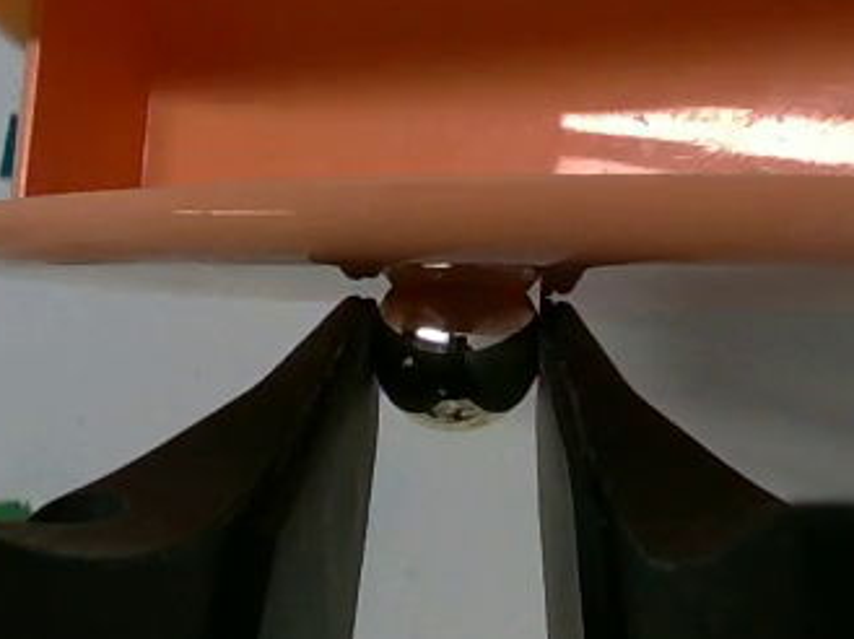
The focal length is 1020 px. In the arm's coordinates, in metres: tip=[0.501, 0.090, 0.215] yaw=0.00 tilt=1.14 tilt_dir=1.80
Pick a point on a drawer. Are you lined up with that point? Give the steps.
Drawer: pixel (660, 131)
Spot straight below the gripper: (461, 325)
Offset right in the image ~ 0.027 m
Offset up in the image ~ 0.028 m
Image right, in the arm's axes = (cos(yaw), sin(yaw)) = (cos(0.00), sin(0.00)) = (1.000, 0.000)
Image up, in the arm's axes = (-sin(yaw), cos(yaw)) = (0.000, 1.000)
Move = offset right * image right + offset up * image up = 0.027 * (1.000, 0.000) + 0.028 * (0.000, 1.000) = (0.027, 0.028) m
New position = tip + move = (0.501, 0.090) + (0.027, 0.028) = (0.528, 0.118) m
Distance to move = sqrt(0.027**2 + 0.028**2) = 0.039 m
Lined up (within 0.02 m)? 0.039 >= 0.02, so no
